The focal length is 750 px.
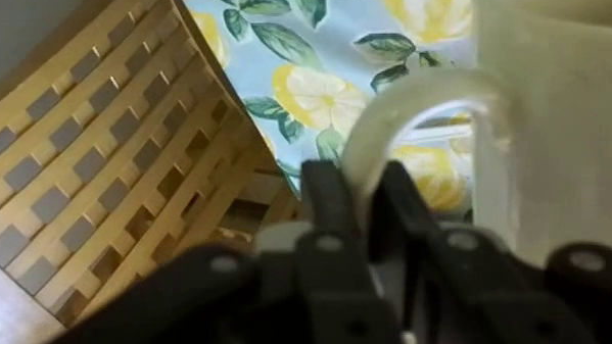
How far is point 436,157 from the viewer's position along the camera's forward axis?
52.5 cm

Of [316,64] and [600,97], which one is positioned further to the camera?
[316,64]

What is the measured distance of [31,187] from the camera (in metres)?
0.83

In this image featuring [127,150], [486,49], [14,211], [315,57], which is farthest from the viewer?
[127,150]

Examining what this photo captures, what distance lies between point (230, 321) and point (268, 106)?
0.45 m

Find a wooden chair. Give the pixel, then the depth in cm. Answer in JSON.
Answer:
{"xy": [99, 127], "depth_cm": 91.1}

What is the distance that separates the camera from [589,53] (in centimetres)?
14.3

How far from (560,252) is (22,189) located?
2.566ft

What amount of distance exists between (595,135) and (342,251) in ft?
0.19

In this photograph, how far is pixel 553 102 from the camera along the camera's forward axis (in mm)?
153

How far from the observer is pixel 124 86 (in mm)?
932

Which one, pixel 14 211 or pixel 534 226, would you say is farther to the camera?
pixel 14 211

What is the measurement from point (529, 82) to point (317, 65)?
0.35 meters

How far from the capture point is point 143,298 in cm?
10.9

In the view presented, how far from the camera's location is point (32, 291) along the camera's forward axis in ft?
2.81

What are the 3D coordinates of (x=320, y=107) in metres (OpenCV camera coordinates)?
(0.009, -0.046, 0.535)

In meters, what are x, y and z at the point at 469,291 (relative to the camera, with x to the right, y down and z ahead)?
(0.023, 0.017, 0.113)

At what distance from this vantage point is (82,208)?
2.965ft
